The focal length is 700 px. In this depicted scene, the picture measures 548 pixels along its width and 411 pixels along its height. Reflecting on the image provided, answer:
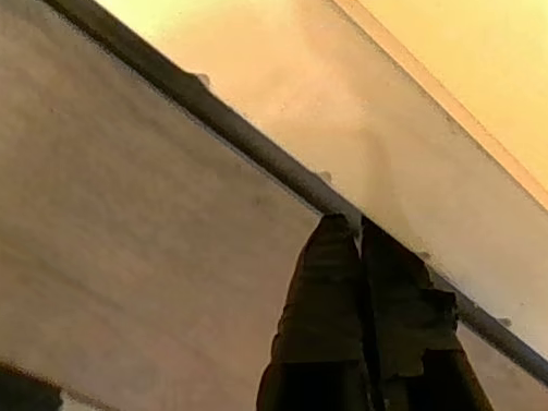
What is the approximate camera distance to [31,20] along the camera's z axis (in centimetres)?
46.9

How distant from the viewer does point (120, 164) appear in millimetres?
513

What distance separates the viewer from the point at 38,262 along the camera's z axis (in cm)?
51.9

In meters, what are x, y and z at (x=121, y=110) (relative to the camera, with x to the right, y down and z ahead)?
(-0.106, -0.065, 0.502)

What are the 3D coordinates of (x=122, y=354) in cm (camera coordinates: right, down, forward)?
(-12.3, 12.1, 56.2)

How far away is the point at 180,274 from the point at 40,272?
0.341ft

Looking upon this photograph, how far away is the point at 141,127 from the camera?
1.670 feet

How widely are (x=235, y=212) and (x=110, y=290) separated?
0.11 meters

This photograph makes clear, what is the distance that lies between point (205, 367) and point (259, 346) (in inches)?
1.96

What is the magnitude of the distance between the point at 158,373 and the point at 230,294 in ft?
0.30

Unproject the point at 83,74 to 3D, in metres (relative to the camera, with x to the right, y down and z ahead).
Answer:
(-0.128, -0.087, 0.488)

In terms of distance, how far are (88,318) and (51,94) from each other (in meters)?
0.17

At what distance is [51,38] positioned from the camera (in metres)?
0.47

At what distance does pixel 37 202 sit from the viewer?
0.51 m

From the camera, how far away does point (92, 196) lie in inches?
20.26

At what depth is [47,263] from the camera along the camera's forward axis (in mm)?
522

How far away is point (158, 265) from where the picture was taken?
1.787 ft

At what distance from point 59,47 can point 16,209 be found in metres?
0.12
